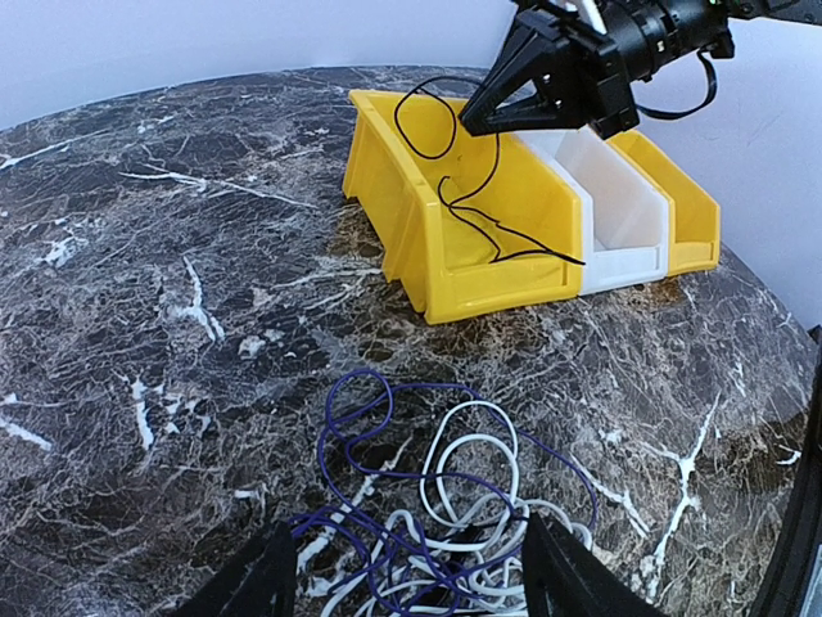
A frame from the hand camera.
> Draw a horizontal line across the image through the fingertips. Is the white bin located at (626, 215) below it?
No.
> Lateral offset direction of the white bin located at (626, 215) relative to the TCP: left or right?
Right.
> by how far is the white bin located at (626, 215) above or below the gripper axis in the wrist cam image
22mm up.
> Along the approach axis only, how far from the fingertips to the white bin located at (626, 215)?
295mm.
